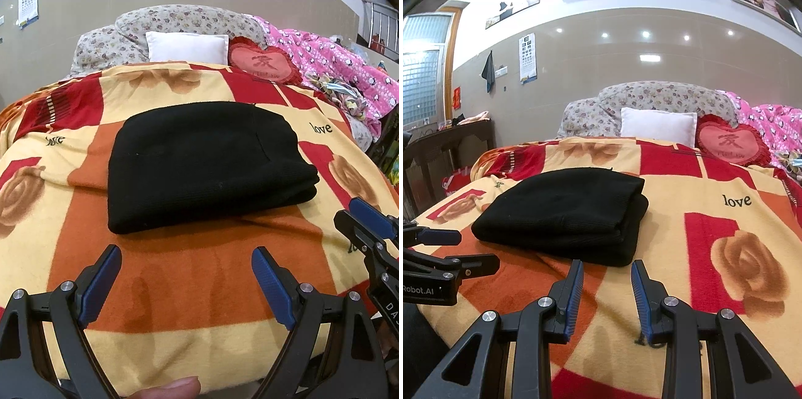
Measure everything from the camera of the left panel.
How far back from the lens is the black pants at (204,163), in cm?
15.7
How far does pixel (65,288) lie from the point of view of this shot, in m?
0.062
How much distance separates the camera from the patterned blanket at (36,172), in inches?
7.1
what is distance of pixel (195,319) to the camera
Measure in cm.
11.0
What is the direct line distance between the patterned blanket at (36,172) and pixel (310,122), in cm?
48.8
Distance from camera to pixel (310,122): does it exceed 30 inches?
Nope.
